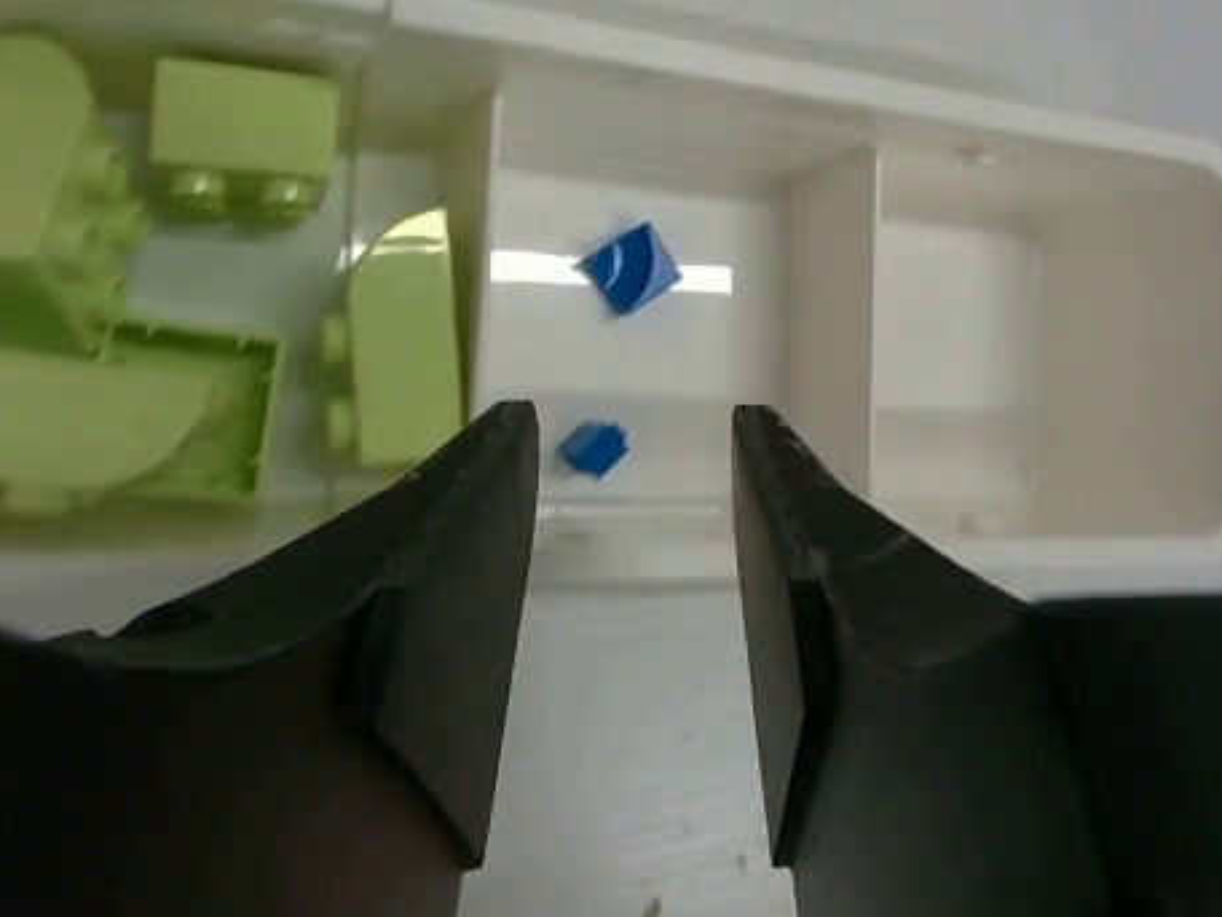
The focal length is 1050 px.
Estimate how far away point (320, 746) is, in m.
0.060
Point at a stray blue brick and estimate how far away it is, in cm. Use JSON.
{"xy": [633, 269], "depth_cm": 24.3}
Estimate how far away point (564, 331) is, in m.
0.241
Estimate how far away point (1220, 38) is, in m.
0.341
